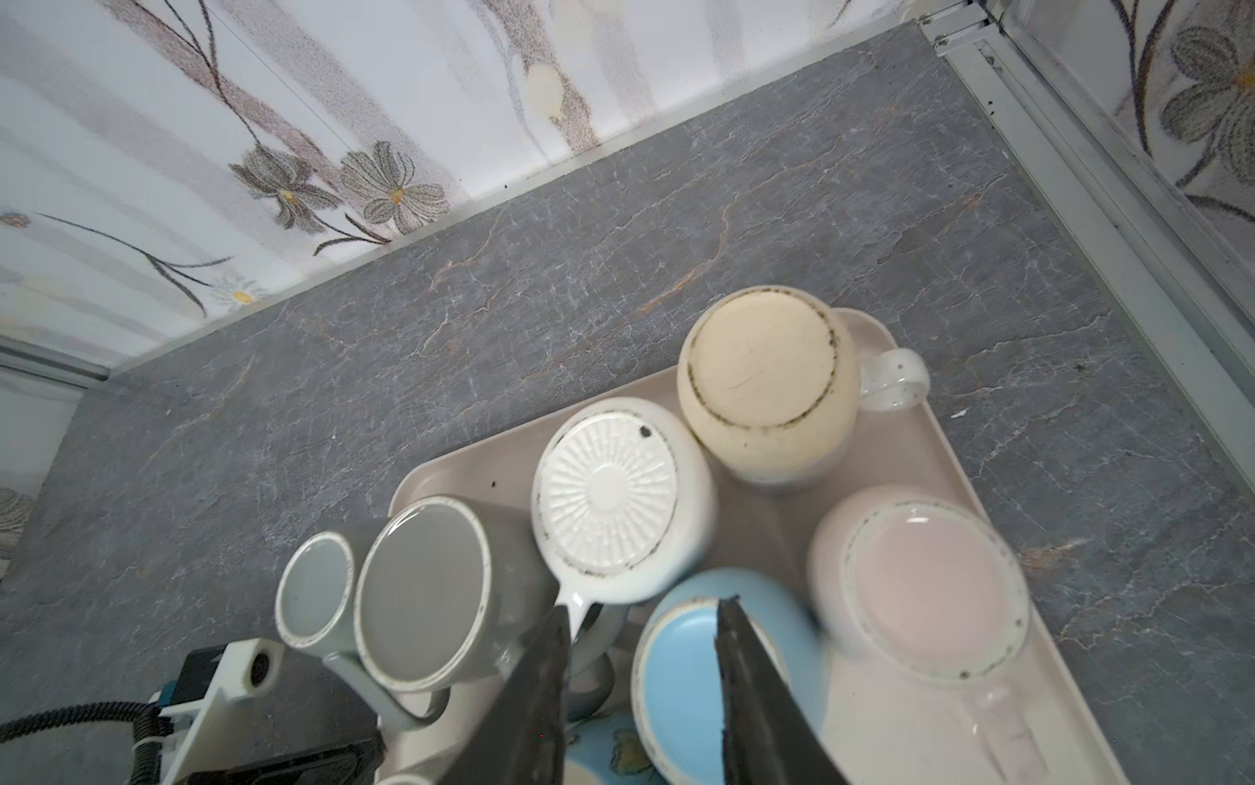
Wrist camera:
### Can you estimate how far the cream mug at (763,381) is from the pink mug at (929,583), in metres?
About 0.090 metres.

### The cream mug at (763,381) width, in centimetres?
7.9 centimetres, roughly.

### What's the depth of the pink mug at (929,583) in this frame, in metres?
Somewhere near 0.148 metres.

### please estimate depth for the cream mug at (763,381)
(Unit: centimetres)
Estimated at 19.7 centimetres.

